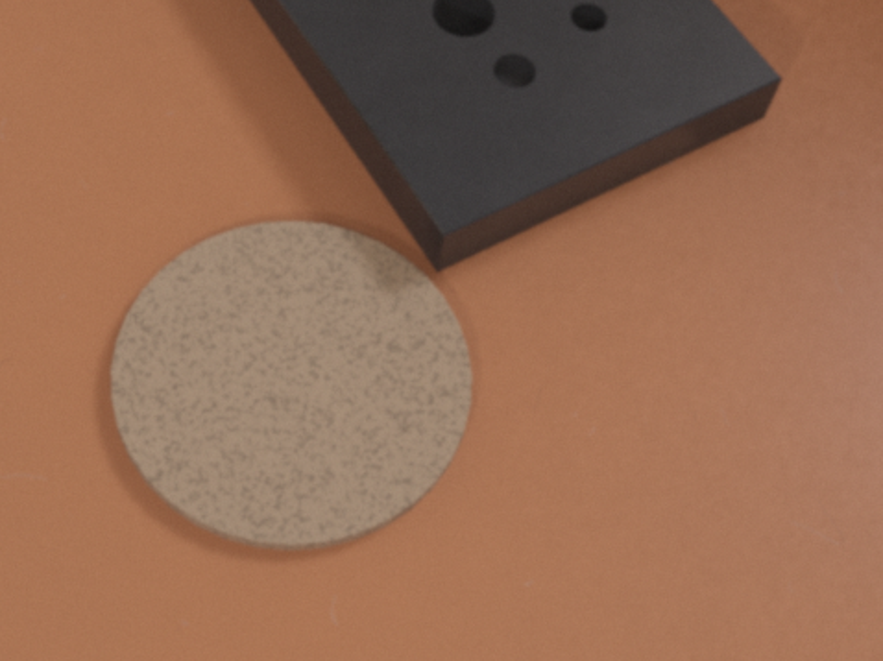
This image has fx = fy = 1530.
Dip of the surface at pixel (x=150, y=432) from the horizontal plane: 0°
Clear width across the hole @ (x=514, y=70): 12 mm
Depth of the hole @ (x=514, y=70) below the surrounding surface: 6 mm
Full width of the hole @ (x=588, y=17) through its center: 11 mm
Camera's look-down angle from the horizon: 61°
